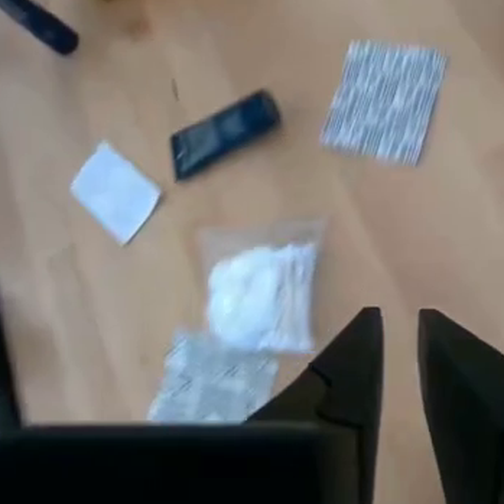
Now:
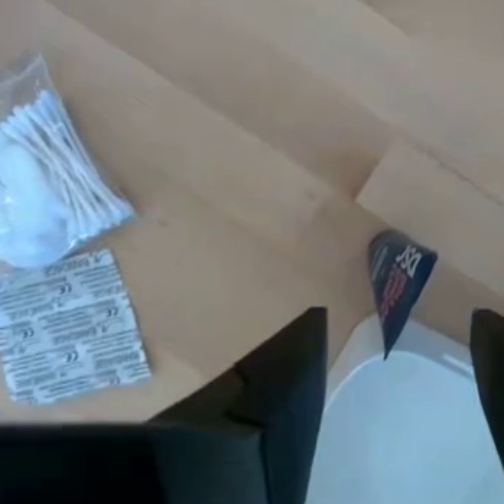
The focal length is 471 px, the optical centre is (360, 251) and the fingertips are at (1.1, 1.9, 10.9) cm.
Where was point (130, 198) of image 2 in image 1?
[317, 340]
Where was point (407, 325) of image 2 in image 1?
out of view
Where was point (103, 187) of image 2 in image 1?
[305, 322]
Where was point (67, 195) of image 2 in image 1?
[279, 315]
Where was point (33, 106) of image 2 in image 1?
[301, 248]
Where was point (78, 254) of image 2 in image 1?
[258, 355]
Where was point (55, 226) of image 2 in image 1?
[260, 329]
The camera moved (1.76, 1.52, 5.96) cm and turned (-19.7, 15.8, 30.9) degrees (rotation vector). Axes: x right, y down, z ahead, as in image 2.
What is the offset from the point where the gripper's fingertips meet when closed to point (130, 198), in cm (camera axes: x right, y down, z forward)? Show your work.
Match in image 1: (317, 340)
Lens distortion: small
Corrected for the turn = (317, 340) rotated by (19.7, -15.8, -30.9) degrees = (197, 230)
Parallax in x = 197 - 130 = 67 px
Pixels from centre = 197 - 360 = -163 px
Depth = (focal length * move right - pixels from centre * move ahead) / parallax = (471 * 1.76 - (-163) * 5.96) / 67 = (828.96 - (-971.48)) / 67 = 1800.44 / 67 = 26.9 cm
Right of the camera = (x - centre x) * depth / focal length = (130 - 360) * 26.9 / 471 = -13.1 cm
Down from the camera = (y - centre y) * depth / focal length = (198 - 251) * 26.9 / 471 = -3.0 cm
Offset = (right, down, depth) - fingertips = (-13.1, -3.0, 26.9) - (1.1, 1.9, 10.9) = (-14.2, -4.9, 16.0) cm
Would the fingertips close on that exact spot? no
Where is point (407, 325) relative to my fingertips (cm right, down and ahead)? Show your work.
Match in image 1: out of view, so can't triangulate
Depth by eye: about 26.6 cm
Right of the camera = (x - centre x) * depth / focal length = (407 - 360) * 26.6 / 471 = 2.7 cm
Down from the camera = (y - centre y) * depth / focal length = (325 - 251) * 26.6 / 471 = 4.2 cm
Offset = (right, down, depth) - fingertips = (2.7, 4.2, 26.6) - (1.1, 1.9, 10.9) = (1.6, 2.3, 15.7) cm
Would the fingertips close on that exact spot? no
